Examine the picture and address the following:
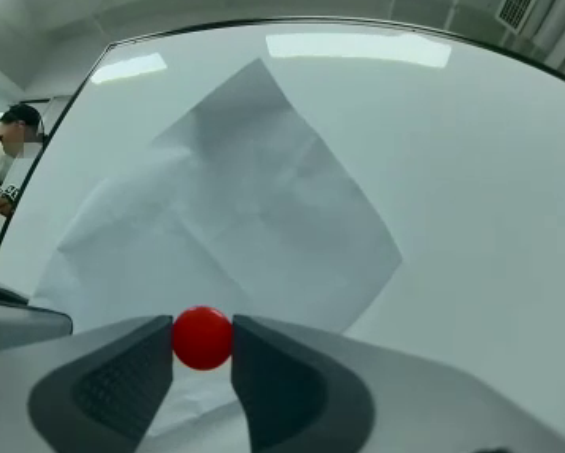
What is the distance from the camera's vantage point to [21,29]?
1149 millimetres

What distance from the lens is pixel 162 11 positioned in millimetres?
1506

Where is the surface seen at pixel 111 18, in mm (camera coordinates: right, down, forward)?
(-1595, -2178, 1479)

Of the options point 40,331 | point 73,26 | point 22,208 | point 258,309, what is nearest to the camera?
point 40,331

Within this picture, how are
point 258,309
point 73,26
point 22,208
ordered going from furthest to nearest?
point 73,26 > point 22,208 > point 258,309

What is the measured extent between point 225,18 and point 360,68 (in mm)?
2013

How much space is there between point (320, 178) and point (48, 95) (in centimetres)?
302.0

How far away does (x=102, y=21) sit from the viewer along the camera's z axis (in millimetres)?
1492

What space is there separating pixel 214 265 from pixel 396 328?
6.58 inches

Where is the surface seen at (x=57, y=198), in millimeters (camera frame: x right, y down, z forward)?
(-334, -35, 254)

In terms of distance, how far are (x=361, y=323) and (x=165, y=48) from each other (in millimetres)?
500

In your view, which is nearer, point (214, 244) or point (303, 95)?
point (214, 244)

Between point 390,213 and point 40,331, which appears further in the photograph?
point 390,213

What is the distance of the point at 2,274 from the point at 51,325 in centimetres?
35.3

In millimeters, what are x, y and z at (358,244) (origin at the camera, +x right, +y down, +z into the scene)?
(67, 16, 220)

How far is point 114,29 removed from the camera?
1.612m

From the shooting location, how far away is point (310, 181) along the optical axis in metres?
0.238

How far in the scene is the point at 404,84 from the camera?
266mm

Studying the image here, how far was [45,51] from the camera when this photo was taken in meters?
1.593

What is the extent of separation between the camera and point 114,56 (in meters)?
0.344

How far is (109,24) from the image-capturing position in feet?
5.100

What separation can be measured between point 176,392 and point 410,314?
21.2 cm

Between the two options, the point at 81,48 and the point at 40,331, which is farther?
the point at 81,48
